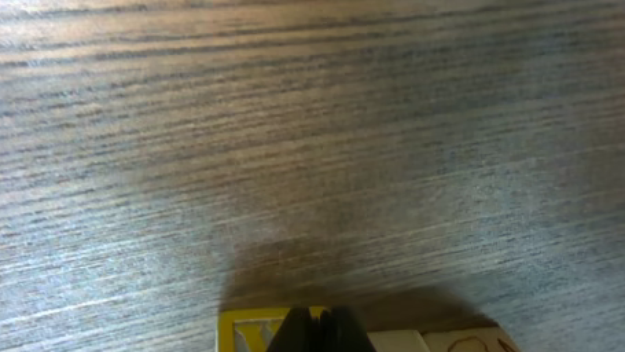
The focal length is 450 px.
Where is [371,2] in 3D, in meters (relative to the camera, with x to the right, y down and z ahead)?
(0.012, -0.037, 0.093)

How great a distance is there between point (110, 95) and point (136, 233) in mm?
32

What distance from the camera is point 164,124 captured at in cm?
9.5

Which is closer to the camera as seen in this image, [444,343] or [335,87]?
[335,87]

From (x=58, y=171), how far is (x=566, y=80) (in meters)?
0.12

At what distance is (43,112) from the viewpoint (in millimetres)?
89

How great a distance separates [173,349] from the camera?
12.0cm

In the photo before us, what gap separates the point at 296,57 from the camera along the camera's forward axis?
3.72 inches

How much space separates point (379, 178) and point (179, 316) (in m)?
0.06

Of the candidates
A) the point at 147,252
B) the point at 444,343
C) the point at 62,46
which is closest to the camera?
the point at 62,46

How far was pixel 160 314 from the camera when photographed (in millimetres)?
115

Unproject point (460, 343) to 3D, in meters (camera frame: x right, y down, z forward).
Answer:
(0.045, 0.050, 0.133)

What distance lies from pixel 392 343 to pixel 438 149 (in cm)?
5.8

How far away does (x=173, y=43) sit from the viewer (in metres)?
0.09

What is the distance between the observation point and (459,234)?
0.403 ft

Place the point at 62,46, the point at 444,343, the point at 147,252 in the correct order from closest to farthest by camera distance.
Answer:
1. the point at 62,46
2. the point at 147,252
3. the point at 444,343

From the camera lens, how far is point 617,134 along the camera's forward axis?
120 mm

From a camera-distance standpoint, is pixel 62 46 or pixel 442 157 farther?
pixel 442 157

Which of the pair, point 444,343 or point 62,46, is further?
point 444,343

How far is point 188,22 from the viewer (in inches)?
3.46

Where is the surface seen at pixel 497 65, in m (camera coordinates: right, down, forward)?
(0.044, -0.026, 0.104)

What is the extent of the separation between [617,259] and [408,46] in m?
0.10

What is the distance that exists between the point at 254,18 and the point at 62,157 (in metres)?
0.05
